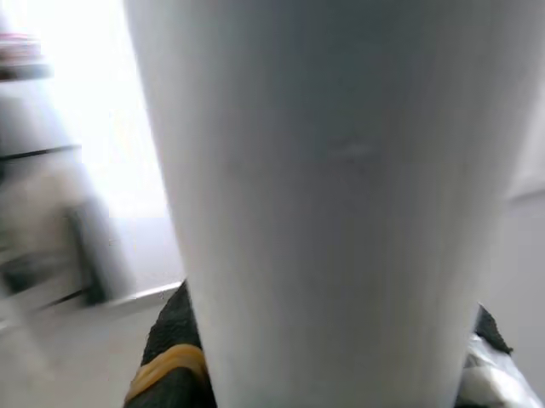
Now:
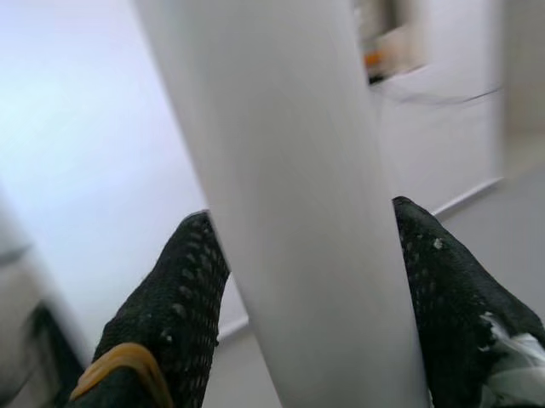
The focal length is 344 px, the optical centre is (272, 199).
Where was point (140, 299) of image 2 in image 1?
on the gripper
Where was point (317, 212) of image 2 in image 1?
out of view
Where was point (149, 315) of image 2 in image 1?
on the gripper
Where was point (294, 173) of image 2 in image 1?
out of view
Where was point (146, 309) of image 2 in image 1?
on the gripper
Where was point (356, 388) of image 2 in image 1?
out of view
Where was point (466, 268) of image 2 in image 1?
on the gripper
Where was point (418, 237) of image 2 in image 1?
on the gripper
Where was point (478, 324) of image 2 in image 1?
on the gripper
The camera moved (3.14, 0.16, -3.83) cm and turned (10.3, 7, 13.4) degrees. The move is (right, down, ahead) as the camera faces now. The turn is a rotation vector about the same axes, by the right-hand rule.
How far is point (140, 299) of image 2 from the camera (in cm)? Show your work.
Same point in image 1: it moves with the camera, so can't triangulate
Estimated depth ≈ 6.1 cm
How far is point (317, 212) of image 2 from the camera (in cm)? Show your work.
Same point in image 1: out of view, so can't triangulate
Estimated depth ≈ 5.8 cm
